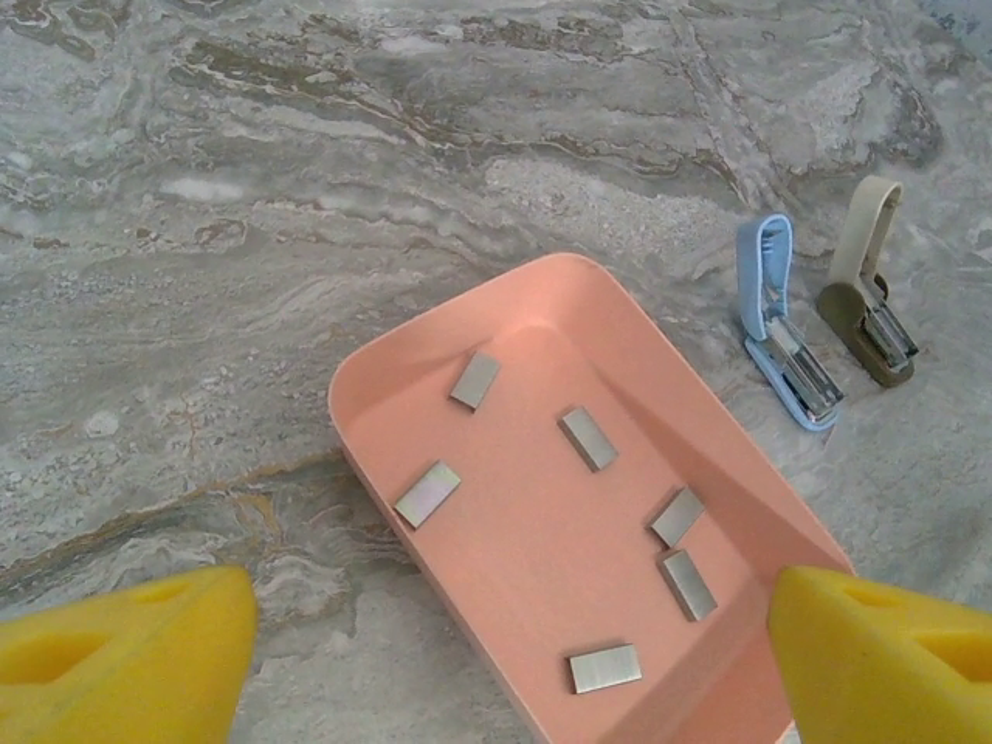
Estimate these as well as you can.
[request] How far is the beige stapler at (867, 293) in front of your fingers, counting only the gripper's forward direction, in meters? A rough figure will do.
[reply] Looks like 0.25m.
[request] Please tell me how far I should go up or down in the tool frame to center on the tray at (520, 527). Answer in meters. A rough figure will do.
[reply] The gripper's vertical error to the tray at (520, 527), expressed in its own frame, is 0.09m down.
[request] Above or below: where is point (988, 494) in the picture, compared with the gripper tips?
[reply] In the picture, point (988, 494) is above the gripper tips.
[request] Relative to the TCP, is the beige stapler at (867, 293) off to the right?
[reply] yes
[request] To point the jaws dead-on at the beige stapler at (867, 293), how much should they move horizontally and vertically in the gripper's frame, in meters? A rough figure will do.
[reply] Move the gripper 0.19m to the right and 0.03m down.
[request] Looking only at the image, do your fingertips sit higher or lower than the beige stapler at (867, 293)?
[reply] In the image, the fingertips appear lower than the beige stapler at (867, 293).
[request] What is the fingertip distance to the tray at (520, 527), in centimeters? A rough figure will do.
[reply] It measures 15cm.
